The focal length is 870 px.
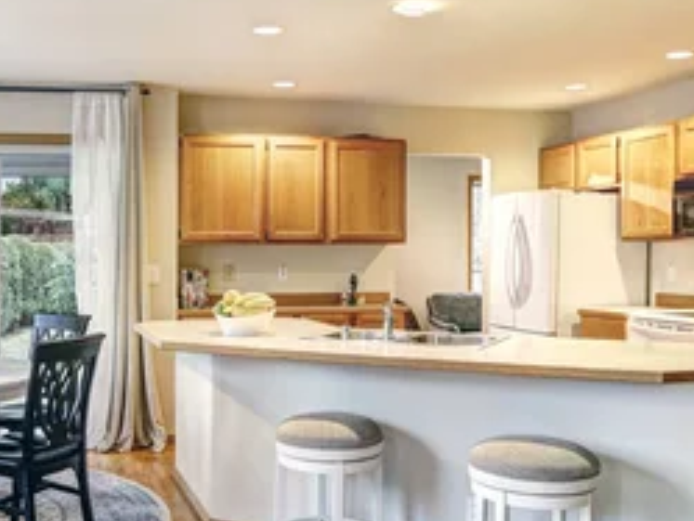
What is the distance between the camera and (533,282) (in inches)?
256

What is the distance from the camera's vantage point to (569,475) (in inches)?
117

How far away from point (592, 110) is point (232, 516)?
4.53 metres

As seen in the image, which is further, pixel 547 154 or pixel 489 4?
pixel 547 154

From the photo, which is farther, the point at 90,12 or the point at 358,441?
the point at 90,12

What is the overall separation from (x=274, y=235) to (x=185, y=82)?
126 centimetres

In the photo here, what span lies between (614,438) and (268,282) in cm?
357

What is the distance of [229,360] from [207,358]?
0.60ft

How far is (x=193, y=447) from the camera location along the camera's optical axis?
4.35 m

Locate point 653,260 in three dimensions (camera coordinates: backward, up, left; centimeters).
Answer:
(-660, 1, -210)

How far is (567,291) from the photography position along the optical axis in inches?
253

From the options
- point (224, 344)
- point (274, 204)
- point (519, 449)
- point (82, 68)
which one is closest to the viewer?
point (519, 449)

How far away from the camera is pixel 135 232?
223 inches

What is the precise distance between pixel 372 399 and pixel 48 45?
103 inches

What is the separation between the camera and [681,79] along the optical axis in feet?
20.0

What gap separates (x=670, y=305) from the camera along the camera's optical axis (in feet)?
21.0

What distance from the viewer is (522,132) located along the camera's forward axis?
7.20 meters

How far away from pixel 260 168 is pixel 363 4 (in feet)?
7.41

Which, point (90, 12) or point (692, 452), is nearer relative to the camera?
point (692, 452)

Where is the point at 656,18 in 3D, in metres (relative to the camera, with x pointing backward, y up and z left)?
(-4.47, 1.17, -1.44)

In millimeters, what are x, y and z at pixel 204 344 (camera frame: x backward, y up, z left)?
(-3702, -360, 621)

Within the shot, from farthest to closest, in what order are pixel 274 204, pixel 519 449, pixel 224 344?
1. pixel 274 204
2. pixel 224 344
3. pixel 519 449

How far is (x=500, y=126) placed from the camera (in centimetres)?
713
